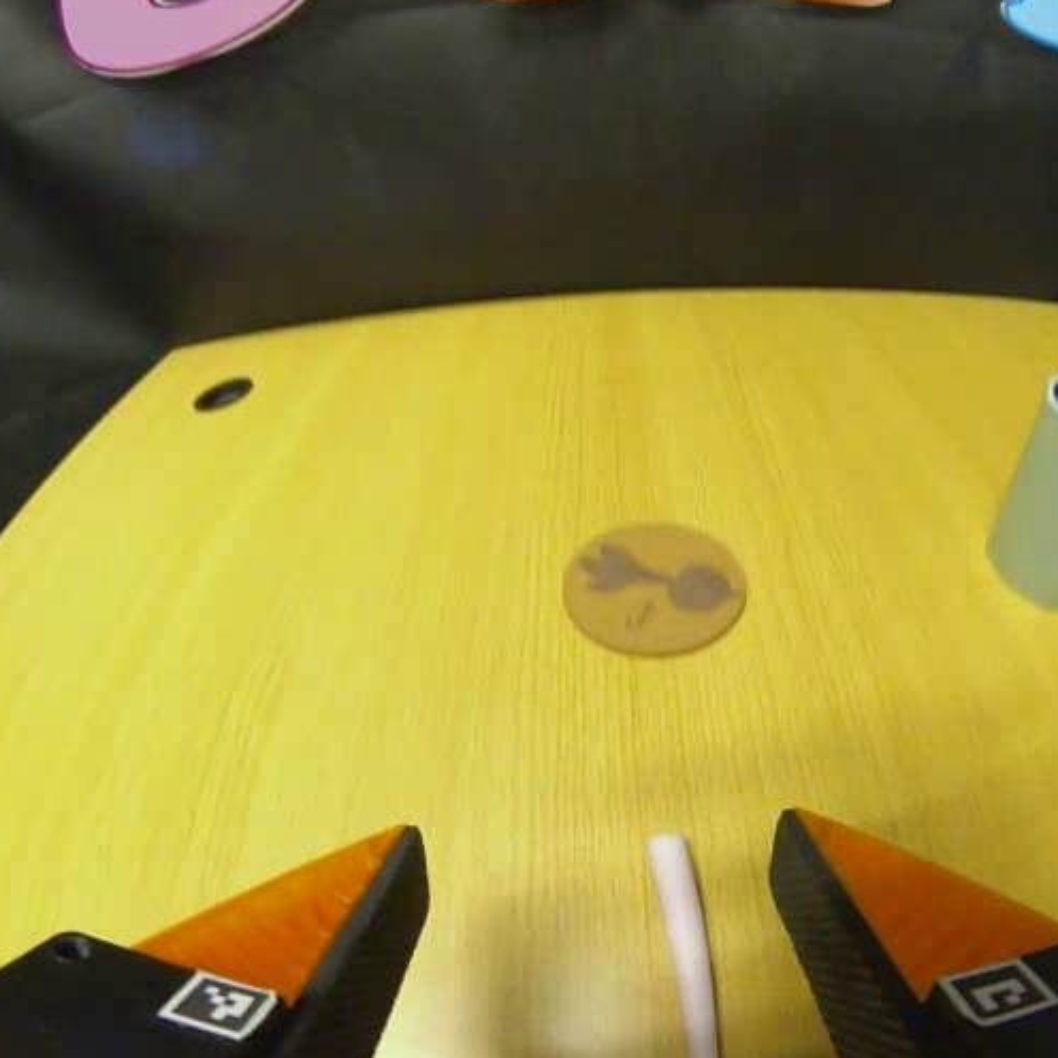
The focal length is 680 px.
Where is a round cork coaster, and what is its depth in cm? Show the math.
Pixel: (651, 576)
Edges: (564, 588), (743, 588)
Size in pixels = 743 - 564 = 179 px
Actual size ~ 7.2 cm
Depth = focal length * actual size / size in pixels = 680 * 7.2 / 179 = 27.4 cm
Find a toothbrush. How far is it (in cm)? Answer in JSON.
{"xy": [670, 864], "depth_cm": 17.9}
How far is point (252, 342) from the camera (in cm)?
56.8
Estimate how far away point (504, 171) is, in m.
0.484
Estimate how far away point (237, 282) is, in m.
0.520
